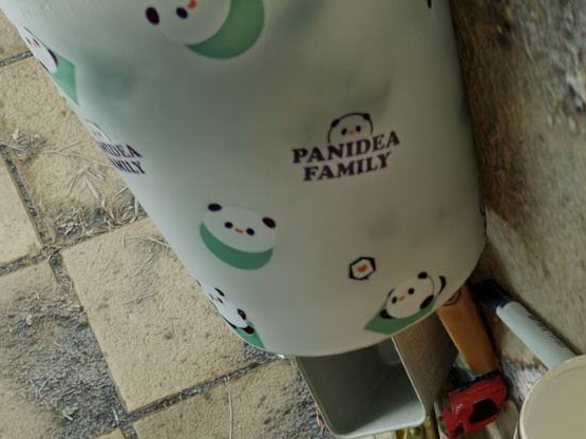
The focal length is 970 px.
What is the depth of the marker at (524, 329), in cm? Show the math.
Edges: (481, 281), (562, 362)
Physical span across the line of sight ≈ 7.2 cm
Apparent span = √((562 − 481)² + (362 − 281)²) = 115 px
Distance = focal length × physical span / apparent span = 970 × 7.2 / 115 = 60.7 cm
